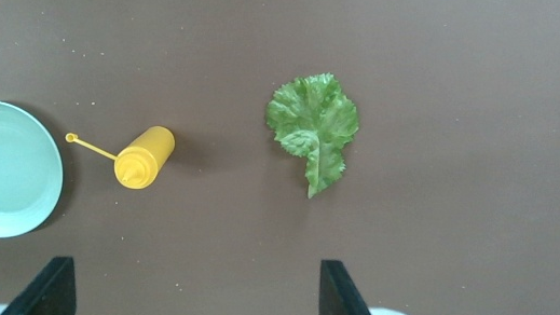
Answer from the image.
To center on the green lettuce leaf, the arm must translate right.
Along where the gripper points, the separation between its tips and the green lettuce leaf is 16.1 inches.
